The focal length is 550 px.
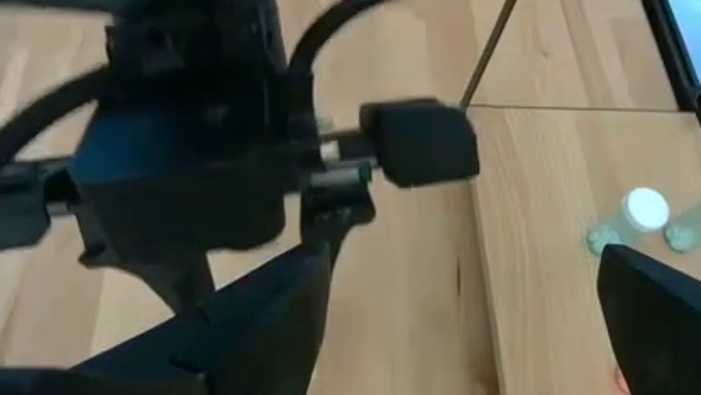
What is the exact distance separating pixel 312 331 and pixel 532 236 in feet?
0.966

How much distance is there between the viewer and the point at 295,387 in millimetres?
90

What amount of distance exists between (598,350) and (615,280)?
27.4cm

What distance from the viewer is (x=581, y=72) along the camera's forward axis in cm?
48.2

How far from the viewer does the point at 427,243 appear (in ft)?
1.322

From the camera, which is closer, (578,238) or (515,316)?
(515,316)

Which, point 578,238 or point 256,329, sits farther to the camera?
point 578,238

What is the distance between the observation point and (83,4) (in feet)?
0.365

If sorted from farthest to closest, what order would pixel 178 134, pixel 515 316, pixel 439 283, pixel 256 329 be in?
pixel 439 283
pixel 515 316
pixel 178 134
pixel 256 329

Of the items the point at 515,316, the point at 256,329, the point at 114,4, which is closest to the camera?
the point at 256,329

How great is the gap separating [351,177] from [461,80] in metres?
0.286

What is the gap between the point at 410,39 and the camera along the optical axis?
0.481 metres

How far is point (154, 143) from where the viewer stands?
0.151 m

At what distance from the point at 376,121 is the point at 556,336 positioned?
0.687ft

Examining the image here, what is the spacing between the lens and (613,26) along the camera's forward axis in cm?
50.9

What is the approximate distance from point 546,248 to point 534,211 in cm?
2.7

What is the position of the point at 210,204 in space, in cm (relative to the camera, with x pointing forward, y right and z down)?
(15.1, -3.6, 0.2)

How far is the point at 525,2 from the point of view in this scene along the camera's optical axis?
1.678 feet

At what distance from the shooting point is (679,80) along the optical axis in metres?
0.482

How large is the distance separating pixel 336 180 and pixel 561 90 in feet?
1.096

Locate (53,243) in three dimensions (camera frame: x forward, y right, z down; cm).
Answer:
(38.8, -19.5, 3.0)

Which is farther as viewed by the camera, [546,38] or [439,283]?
[546,38]

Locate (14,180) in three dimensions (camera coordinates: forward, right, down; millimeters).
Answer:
(201, -114, -6)
